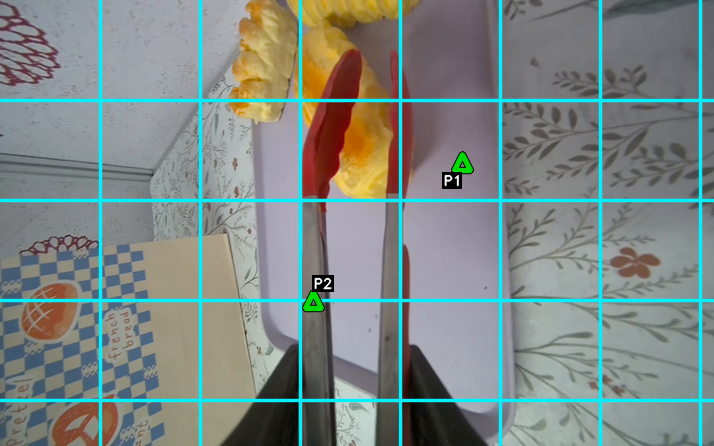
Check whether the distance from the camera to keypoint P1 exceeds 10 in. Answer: no
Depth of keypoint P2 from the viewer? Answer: I'd estimate 3.3 in.
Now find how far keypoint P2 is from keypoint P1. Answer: Best guess: 5.1 in.
